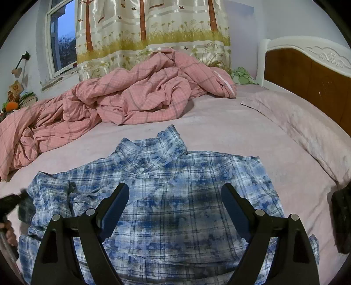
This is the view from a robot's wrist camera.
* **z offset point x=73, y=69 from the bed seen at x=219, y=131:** 40 centimetres
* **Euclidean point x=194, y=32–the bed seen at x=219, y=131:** 75 centimetres
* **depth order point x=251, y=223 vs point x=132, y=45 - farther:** point x=132, y=45
